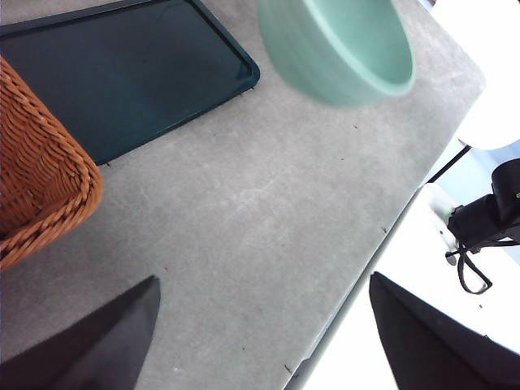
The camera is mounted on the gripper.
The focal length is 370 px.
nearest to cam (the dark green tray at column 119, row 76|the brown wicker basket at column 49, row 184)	the brown wicker basket
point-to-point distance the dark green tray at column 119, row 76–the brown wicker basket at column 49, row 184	15.7 centimeters
